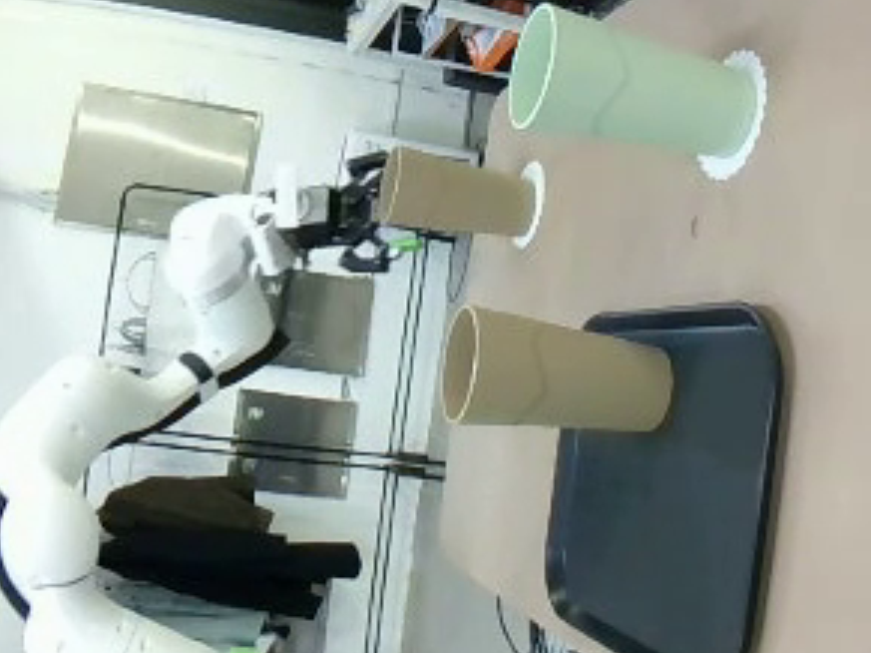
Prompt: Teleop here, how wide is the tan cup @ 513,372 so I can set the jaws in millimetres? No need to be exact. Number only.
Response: 71

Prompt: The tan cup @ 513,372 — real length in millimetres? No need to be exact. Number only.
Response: 168

